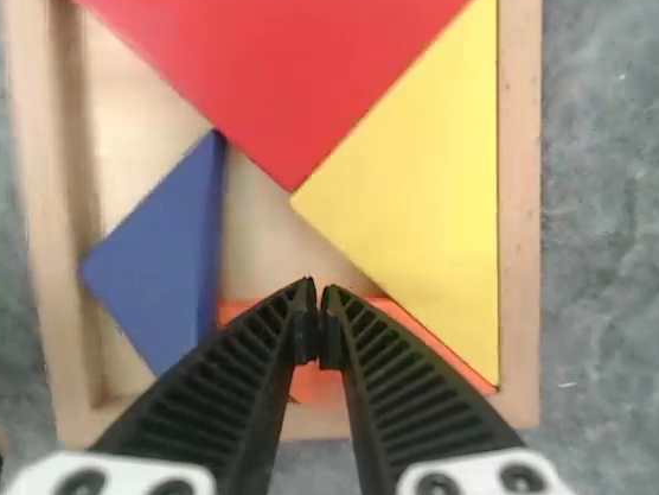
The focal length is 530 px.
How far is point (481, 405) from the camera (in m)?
0.090
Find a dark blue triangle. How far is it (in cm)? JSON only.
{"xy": [161, 266], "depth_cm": 12.8}
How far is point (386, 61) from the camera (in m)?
0.123
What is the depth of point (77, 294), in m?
0.131
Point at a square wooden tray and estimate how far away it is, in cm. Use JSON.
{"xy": [518, 165], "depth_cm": 12.6}
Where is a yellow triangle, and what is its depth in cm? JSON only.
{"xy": [427, 214], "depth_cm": 12.9}
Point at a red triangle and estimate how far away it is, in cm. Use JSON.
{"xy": [292, 59], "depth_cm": 12.3}
